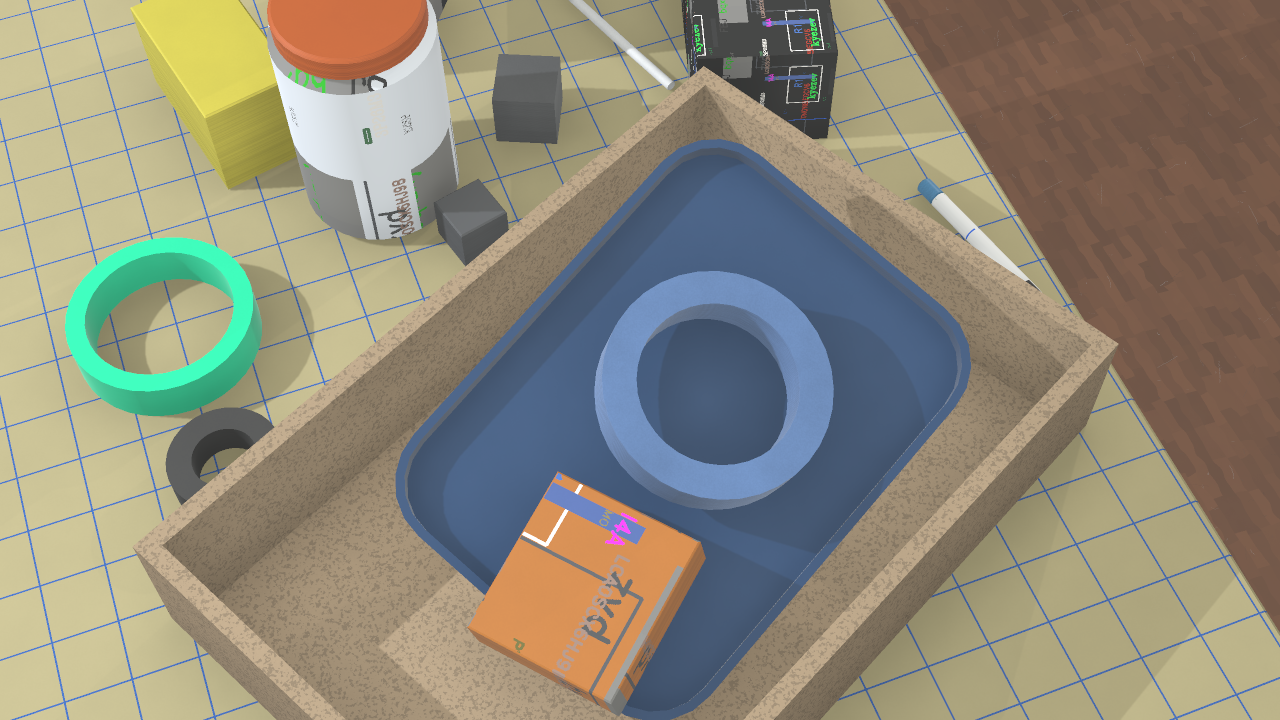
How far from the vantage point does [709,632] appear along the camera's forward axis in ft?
2.652

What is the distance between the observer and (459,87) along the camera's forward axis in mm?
1016

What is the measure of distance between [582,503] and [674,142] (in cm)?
23.1

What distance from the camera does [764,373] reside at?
83.3cm

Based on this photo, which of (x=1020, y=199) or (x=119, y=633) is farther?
(x=1020, y=199)

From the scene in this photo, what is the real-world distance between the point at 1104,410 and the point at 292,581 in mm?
414

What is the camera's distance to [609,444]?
80.2cm

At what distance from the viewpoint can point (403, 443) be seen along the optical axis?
34.80 inches

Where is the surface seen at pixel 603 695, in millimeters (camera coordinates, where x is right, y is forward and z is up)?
(-16, 753, -144)

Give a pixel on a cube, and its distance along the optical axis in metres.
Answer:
[470,220], 0.928 metres

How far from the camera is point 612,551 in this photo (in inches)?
30.63

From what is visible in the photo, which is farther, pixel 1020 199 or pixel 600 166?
pixel 1020 199

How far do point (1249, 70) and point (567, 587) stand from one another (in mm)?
1315

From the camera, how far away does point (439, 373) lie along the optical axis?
87.8 centimetres

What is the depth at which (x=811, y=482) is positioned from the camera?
82.3cm

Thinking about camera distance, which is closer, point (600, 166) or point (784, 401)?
point (784, 401)

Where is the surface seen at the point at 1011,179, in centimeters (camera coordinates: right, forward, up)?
(37.1, 175.8, 18.0)

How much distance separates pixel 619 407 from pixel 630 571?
2.88 inches
